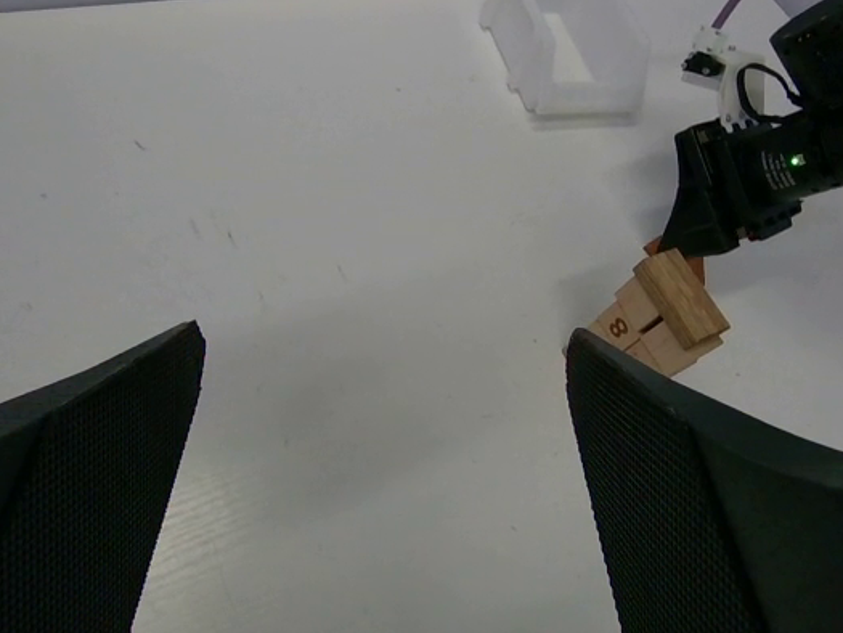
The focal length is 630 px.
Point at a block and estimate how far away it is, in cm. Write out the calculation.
Pixel: (691, 314)
Edges: (652, 256), (707, 338)
Apparent size = sqrt((707 - 652)^2 + (338 - 256)^2) = 99 px
Physical size ≈ 5.9 cm
Distance from the camera = focal length * physical size / apparent size = 630 * 5.9 / 99 = 37.5 cm
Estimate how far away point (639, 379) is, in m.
0.106
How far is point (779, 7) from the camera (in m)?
0.850
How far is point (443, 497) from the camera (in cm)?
42.3
